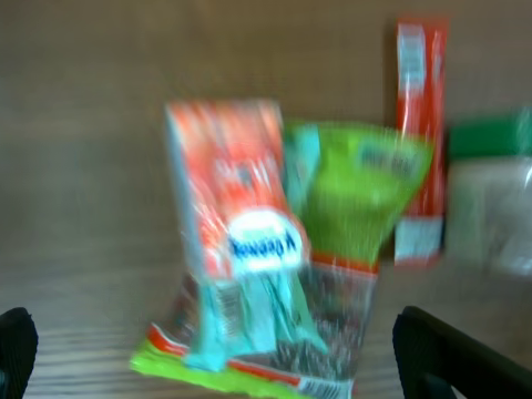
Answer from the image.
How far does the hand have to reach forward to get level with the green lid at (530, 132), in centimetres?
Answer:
10.2cm
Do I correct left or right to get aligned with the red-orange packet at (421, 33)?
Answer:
right
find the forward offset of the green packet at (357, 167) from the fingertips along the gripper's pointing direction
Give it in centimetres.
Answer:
13.2cm
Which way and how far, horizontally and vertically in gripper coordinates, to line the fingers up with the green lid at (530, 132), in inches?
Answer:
6.1in right; 1.0in up
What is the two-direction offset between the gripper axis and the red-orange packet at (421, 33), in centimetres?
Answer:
12.9cm right; 6.8cm up
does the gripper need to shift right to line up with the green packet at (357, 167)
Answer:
yes
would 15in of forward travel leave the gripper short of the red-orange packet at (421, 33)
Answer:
no
